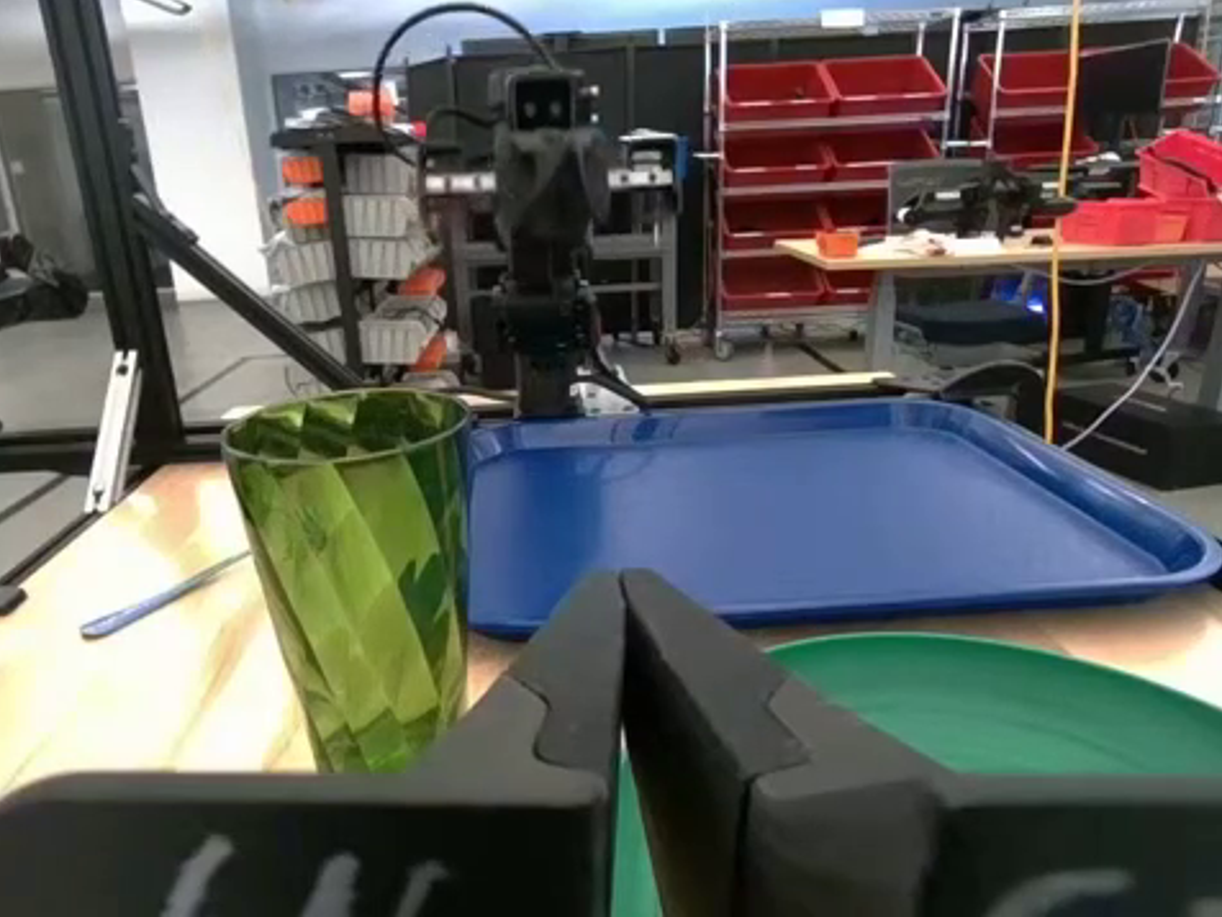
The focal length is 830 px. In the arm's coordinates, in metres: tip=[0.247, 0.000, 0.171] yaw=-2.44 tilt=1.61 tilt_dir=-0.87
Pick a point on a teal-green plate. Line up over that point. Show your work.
Teal-green plate: at (999, 707)
Going straight down, the gripper lands: below the picture
Error right in the picture ≈ 0.167 m
Error up in the picture ≈ 0.186 m
Picture right, in the arm's axes = (cos(yaw), sin(yaw)) = (cos(-2.44), sin(-2.44)) = (-0.764, -0.645)
Picture up, in the arm's axes = (-sin(yaw), cos(yaw)) = (0.645, -0.764)
Move = error right × picture right + error up × picture up = 0.167 × (-0.764, -0.645) + 0.186 × (0.645, -0.764) = (-0.008, -0.250) m
New position = tip + move = (0.247, 0.000) + (-0.008, -0.250) = (0.239, -0.250) m
Length of the move = √((-0.008)² + (-0.250)²) = 0.250 m
Lined up to begin with (within 0.02 m)? 0.250 ≥ 0.02, so no
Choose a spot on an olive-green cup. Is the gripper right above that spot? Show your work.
Olive-green cup: at (394, 594)
Going straight down, the gripper lands: below the picture
Error right in the picture ≈ -0.056 m
Error up in the picture ≈ 0.131 m
Picture right, in the arm's axes = (cos(yaw), sin(yaw)) = (cos(-2.44), sin(-2.44)) = (-0.764, -0.645)
Picture up, in the arm's axes = (-sin(yaw), cos(yaw)) = (0.645, -0.764)
Move = error right × picture right + error up × picture up = -0.056 × (-0.764, -0.645) + 0.131 × (0.645, -0.764) = (0.127, -0.064) m
New position = tip + move = (0.247, 0.000) + (0.127, -0.064) = (0.374, -0.064) m
Length of the move = √(0.127² + (-0.064)²) = 0.142 m
Lined up (within 0.02 m)? 0.142 ≥ 0.02, so no
